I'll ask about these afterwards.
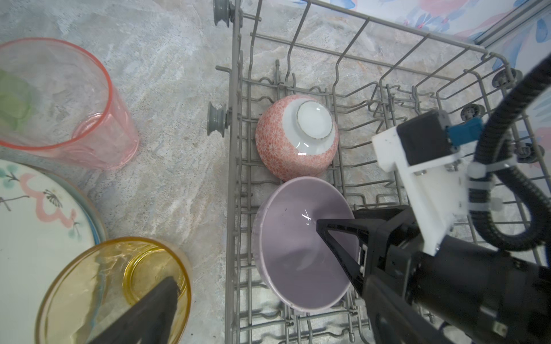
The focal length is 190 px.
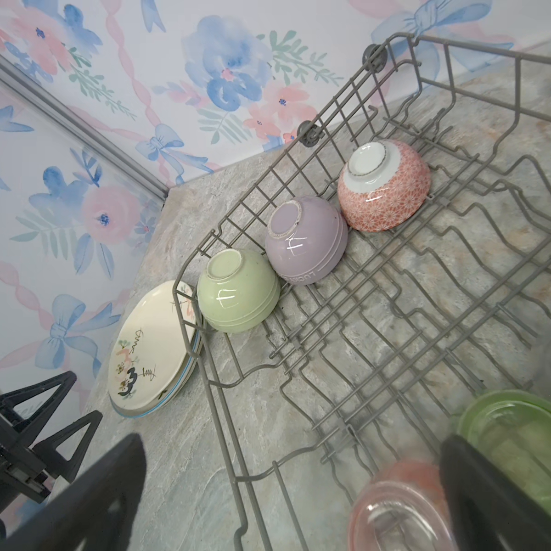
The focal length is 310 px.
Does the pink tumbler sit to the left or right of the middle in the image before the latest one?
Left
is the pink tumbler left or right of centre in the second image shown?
Right
